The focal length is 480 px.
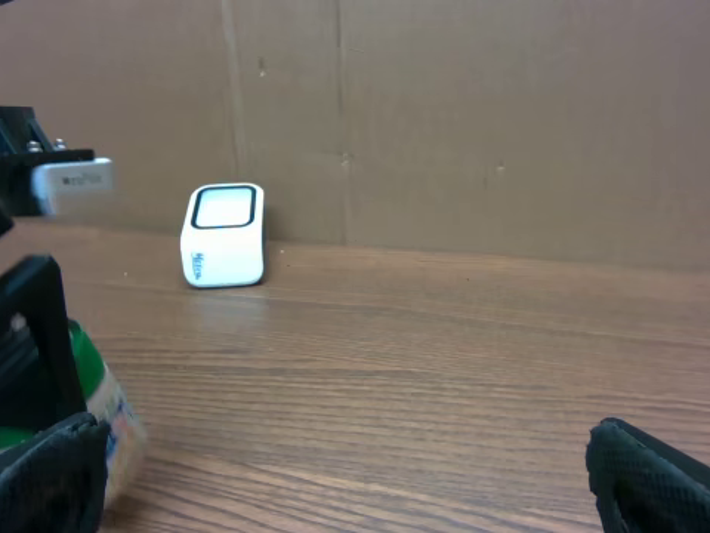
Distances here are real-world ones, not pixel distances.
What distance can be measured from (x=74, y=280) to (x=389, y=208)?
396 mm

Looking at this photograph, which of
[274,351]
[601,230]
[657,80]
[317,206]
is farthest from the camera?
[317,206]

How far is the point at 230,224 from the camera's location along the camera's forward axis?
1.804 feet

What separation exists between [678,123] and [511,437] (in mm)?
398

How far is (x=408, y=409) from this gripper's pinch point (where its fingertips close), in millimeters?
285

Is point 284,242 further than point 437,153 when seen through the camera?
Yes

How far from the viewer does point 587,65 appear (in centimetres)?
50.5

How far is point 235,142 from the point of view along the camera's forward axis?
63.9 centimetres

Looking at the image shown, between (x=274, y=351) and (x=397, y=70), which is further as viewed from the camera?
(x=397, y=70)

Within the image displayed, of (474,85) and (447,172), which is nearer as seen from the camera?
(474,85)

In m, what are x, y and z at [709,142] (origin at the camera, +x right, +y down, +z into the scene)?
(0.380, -0.133, 0.506)

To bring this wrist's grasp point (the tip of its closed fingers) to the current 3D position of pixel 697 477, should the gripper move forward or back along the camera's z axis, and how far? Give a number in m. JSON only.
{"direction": "back", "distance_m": 0.027}

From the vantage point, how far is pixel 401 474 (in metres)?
0.31

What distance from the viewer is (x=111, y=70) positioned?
64.2cm

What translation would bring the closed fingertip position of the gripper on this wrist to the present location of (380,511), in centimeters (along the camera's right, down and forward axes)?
(1.5, 11.3, 19.4)

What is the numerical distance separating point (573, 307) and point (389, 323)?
0.20 m

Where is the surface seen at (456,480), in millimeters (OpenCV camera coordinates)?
(65, 137, 307)

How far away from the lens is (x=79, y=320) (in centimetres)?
49.5

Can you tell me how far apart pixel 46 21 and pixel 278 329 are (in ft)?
1.78

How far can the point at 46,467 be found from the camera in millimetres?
77

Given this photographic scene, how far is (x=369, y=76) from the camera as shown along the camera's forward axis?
56.3cm

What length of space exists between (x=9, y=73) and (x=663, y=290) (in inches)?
35.64

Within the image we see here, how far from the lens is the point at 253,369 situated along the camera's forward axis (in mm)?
417

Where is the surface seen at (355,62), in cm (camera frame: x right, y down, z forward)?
(0.1, -23.8, 56.0)

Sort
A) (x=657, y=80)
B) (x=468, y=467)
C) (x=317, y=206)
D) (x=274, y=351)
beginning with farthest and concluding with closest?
(x=317, y=206) → (x=657, y=80) → (x=274, y=351) → (x=468, y=467)

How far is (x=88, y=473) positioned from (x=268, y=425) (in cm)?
27.8

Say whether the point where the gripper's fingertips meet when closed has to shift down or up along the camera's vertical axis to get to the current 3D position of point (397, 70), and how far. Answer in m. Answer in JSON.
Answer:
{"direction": "up", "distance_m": 0.261}
